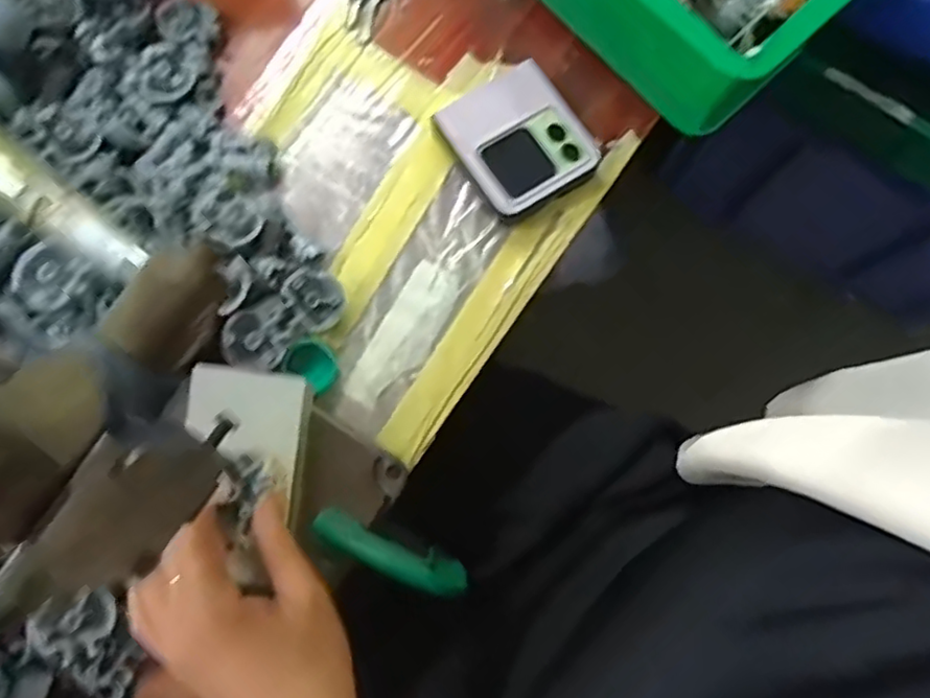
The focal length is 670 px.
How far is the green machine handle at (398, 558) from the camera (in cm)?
36.3
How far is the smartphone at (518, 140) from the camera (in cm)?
42.5
